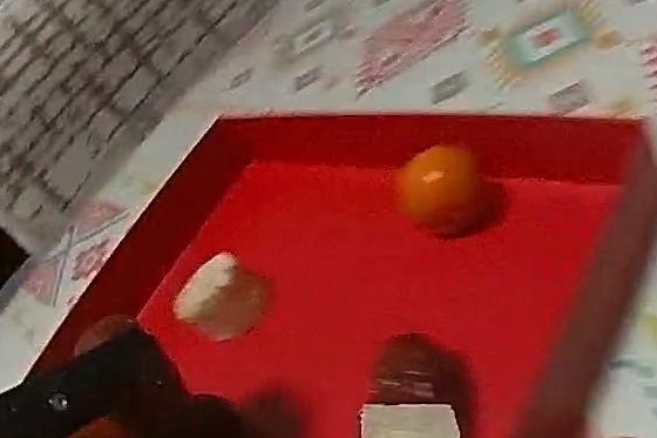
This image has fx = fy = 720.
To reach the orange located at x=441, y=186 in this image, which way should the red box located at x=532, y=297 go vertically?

up

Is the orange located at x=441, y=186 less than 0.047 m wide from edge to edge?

Yes.

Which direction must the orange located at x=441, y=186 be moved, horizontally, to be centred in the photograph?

left

